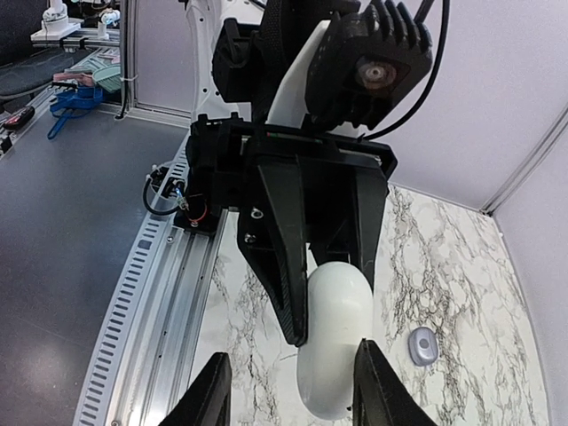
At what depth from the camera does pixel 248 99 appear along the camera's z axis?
0.256 m

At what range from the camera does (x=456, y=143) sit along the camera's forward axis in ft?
2.137

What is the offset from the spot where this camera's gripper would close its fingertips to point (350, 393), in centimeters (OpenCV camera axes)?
(2.6, 1.5, 0.2)

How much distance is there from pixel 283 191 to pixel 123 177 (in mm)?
461

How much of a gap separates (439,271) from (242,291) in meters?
0.387

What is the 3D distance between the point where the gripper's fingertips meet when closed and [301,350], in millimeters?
25

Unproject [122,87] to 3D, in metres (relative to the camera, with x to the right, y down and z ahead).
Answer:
(-0.345, -0.275, 0.585)

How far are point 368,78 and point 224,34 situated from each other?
0.206 metres

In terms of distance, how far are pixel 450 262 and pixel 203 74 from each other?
577 mm

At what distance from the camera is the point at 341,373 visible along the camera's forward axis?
98 mm

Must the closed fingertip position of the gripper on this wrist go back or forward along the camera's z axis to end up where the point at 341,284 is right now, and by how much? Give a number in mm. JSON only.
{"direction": "forward", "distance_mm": 18}

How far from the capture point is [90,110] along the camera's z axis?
0.591 m

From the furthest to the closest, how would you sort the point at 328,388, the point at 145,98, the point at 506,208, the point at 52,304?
the point at 506,208, the point at 145,98, the point at 52,304, the point at 328,388

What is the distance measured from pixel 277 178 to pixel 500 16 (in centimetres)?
65.3

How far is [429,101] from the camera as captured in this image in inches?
23.03

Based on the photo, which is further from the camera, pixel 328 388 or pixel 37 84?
pixel 37 84

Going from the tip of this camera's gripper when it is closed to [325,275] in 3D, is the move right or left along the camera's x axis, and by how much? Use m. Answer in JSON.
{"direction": "right", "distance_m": 0.018}

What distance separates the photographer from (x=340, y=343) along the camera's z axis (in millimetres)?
102

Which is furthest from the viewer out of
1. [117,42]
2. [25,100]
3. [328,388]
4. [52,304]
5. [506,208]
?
[25,100]

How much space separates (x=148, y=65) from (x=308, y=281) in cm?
63.3

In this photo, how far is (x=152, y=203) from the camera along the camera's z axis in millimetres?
478

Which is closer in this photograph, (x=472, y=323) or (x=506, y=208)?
(x=472, y=323)

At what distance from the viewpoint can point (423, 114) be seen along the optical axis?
0.610 metres

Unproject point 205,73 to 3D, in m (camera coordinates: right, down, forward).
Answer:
(-0.098, -0.189, 0.385)

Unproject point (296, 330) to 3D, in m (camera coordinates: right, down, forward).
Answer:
(0.008, 0.047, 0.113)

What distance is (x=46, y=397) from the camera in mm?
249

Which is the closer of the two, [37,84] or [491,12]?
[491,12]
